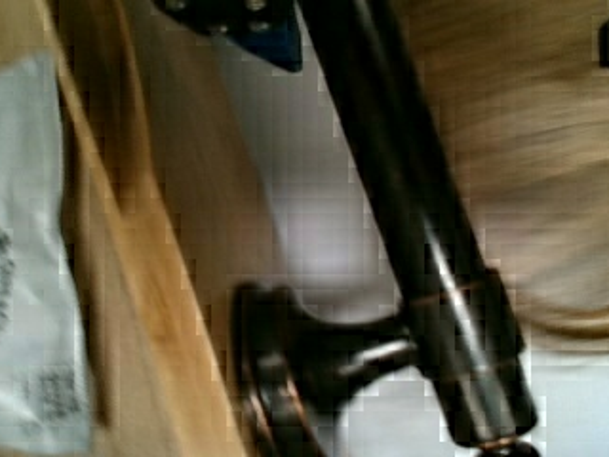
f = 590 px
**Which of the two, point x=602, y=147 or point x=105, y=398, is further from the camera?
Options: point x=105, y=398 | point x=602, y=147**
point x=105, y=398

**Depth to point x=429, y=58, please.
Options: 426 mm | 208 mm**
208 mm

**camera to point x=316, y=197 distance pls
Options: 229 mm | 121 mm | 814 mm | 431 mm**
229 mm

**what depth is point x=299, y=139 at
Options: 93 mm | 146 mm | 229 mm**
229 mm

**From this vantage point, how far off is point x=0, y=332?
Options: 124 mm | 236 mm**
236 mm

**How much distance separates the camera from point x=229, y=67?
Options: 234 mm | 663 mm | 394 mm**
234 mm

